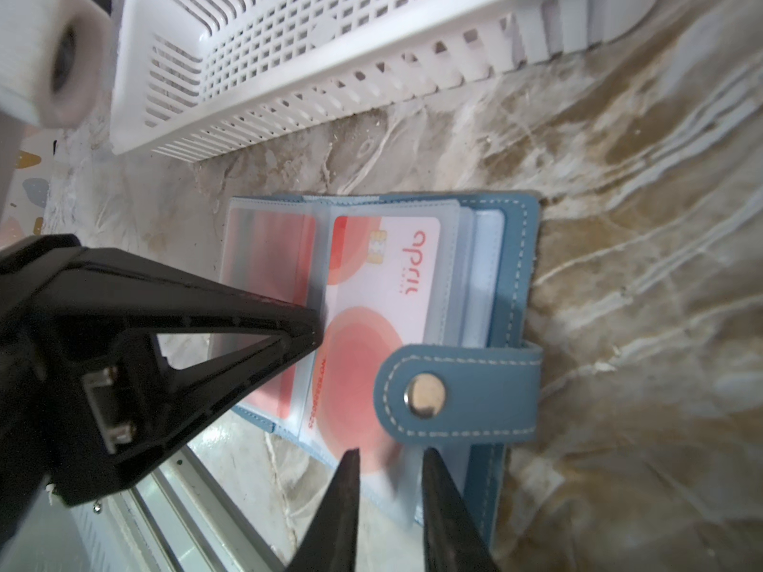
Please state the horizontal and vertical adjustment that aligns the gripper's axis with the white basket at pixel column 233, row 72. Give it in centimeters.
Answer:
9.1 left; 10.7 up
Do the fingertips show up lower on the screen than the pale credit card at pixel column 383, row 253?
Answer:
yes
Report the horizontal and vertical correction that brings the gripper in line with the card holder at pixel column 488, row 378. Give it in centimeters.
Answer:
2.6 right; 3.1 up
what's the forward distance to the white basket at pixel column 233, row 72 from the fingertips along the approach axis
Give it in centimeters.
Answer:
16.5
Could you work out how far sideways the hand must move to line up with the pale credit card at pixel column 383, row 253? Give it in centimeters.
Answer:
0.1 left
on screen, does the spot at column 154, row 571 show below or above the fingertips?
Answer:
below
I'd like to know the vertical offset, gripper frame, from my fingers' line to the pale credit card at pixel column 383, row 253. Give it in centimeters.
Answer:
4.6 up
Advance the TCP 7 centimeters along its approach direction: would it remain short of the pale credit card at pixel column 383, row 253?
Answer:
no
